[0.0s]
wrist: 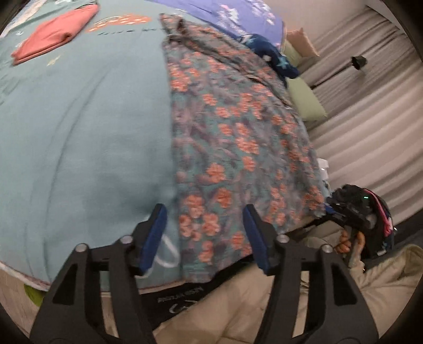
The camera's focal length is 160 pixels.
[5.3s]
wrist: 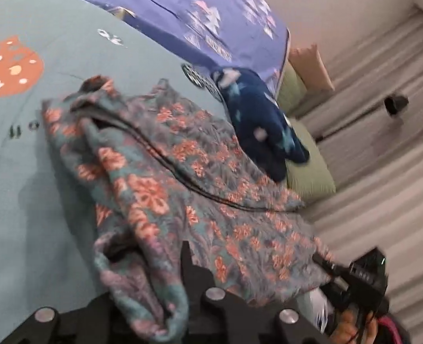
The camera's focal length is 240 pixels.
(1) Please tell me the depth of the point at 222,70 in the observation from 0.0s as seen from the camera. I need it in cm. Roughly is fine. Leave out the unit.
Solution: 23
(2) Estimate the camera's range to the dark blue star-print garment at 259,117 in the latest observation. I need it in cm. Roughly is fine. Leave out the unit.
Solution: 46
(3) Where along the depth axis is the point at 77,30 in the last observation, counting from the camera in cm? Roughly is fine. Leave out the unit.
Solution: 27
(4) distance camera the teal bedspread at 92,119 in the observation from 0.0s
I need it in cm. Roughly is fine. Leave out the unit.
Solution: 11
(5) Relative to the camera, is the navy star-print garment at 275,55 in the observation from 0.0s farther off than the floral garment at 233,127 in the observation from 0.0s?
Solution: Yes.
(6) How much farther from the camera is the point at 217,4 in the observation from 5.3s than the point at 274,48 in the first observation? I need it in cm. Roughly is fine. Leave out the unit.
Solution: 47
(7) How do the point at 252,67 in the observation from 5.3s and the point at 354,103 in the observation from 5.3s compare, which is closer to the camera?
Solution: point at 252,67 in the observation from 5.3s
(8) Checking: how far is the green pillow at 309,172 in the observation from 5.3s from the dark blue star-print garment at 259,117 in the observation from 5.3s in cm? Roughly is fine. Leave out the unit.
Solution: 92
